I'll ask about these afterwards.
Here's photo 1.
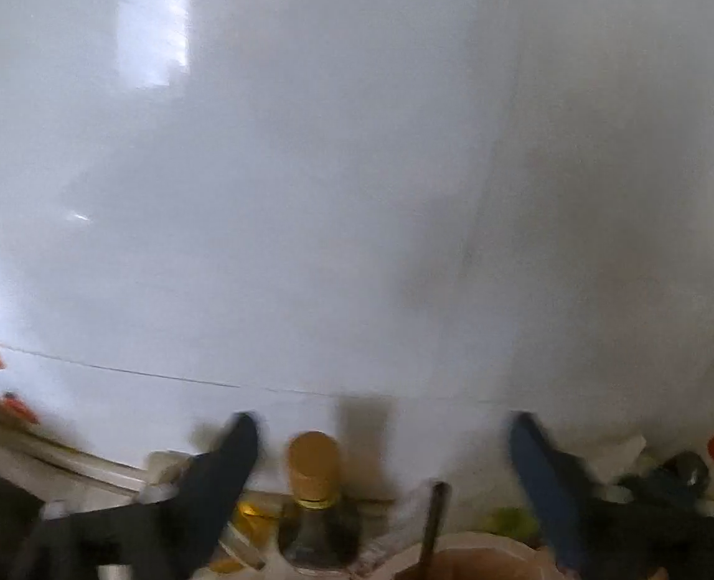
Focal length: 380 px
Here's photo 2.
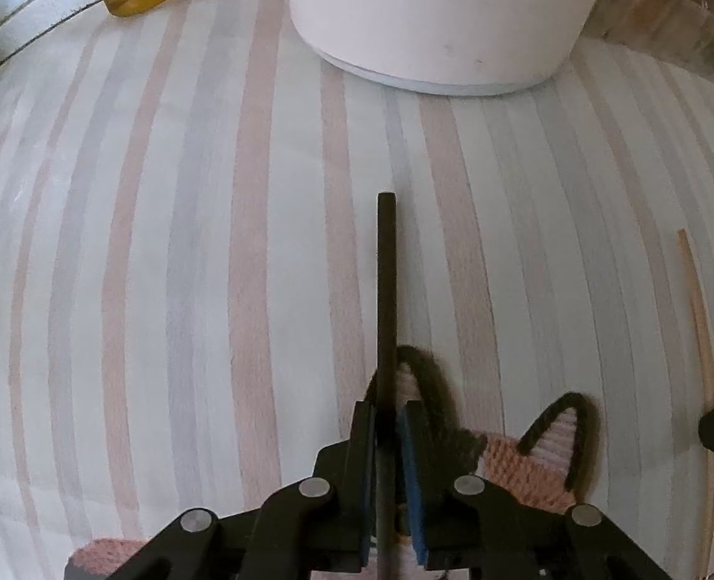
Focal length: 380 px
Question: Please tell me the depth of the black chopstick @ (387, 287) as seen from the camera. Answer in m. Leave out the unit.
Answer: 0.145

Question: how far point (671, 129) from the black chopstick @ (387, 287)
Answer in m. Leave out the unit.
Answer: 0.210

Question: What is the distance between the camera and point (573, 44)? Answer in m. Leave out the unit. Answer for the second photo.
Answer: 0.152

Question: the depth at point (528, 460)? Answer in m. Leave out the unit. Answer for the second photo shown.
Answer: 0.128

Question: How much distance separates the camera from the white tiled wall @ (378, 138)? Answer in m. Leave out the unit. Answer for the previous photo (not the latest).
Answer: 0.136

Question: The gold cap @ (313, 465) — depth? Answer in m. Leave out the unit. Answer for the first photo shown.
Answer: 0.191

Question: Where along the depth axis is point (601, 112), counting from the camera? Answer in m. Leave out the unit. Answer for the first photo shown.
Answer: 0.119

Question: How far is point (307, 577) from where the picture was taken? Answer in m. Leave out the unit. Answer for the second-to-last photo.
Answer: 0.304

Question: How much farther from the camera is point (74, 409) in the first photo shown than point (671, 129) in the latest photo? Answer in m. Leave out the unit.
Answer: 0.108

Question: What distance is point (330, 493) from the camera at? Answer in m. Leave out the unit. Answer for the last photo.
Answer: 0.073

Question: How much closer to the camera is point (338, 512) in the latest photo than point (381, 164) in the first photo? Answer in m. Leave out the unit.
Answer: 0.072

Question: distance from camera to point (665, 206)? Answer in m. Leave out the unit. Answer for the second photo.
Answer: 0.150

